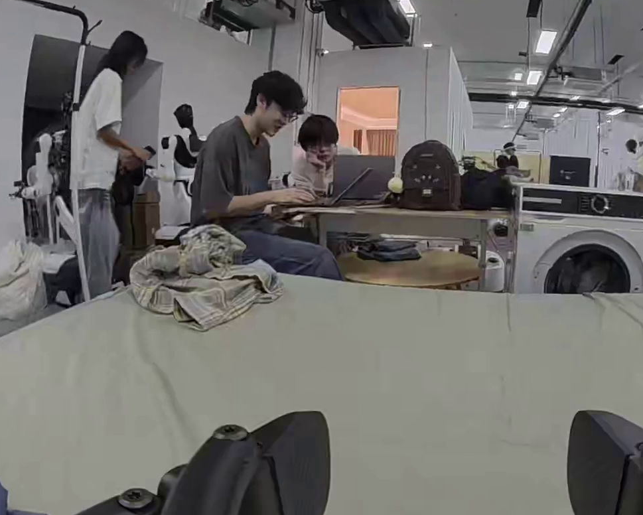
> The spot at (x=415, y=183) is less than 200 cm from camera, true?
Yep.
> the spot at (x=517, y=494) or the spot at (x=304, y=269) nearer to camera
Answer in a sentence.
Comparing the spot at (x=517, y=494) with the spot at (x=304, y=269), the nearer to the camera is the spot at (x=517, y=494).
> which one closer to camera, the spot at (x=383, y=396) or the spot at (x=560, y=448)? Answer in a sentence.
Of the spot at (x=383, y=396) and the spot at (x=560, y=448), the camera is closer to the spot at (x=560, y=448).
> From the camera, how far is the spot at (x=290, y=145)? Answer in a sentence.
From where the picture was taken, the spot at (x=290, y=145) is about 600.1 cm away.
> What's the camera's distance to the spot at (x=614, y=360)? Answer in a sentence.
The estimated depth of the spot at (x=614, y=360) from the camera is 46.9 cm.
